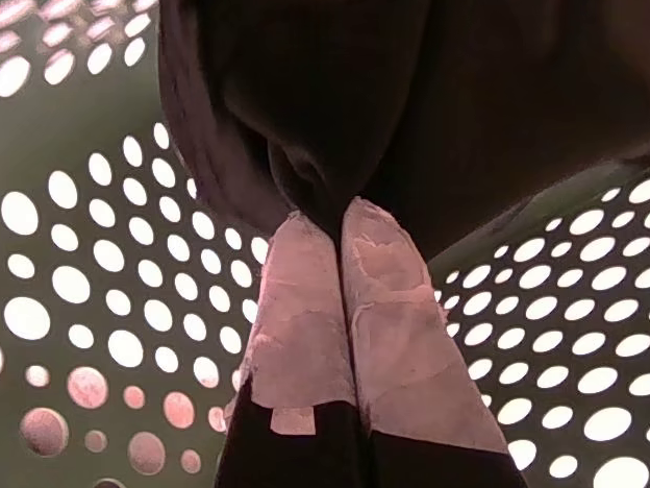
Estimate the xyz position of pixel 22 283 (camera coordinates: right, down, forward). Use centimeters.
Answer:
(-12.6, 1.6, 27.2)

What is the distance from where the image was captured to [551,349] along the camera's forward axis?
0.293 metres

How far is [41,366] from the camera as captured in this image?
27.3 centimetres

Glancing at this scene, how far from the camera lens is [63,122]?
0.933 ft

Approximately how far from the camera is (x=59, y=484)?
26.1 centimetres

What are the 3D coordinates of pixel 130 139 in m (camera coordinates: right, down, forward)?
(-0.097, -0.052, 0.330)

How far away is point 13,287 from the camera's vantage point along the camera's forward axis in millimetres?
268

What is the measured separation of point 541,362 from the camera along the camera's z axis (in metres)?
0.291

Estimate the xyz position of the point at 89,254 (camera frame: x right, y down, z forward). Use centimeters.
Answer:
(-11.0, 0.5, 30.5)

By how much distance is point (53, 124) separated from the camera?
280 millimetres

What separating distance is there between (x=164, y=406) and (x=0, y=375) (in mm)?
81

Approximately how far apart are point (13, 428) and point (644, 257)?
271mm

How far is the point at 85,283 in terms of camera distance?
0.989 feet

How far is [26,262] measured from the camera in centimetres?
27.3

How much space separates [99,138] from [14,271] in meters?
0.077

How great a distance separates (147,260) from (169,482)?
4.25 inches
